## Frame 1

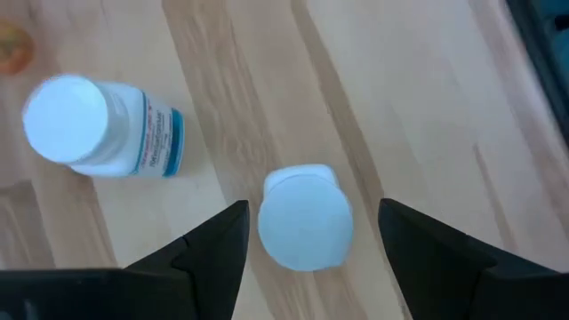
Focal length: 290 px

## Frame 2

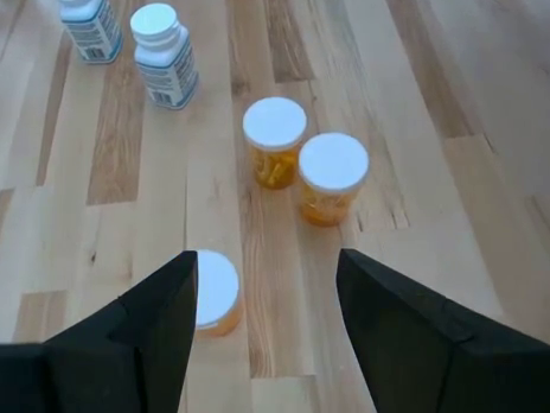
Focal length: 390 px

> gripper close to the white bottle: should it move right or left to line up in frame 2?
left
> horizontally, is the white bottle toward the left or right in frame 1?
left
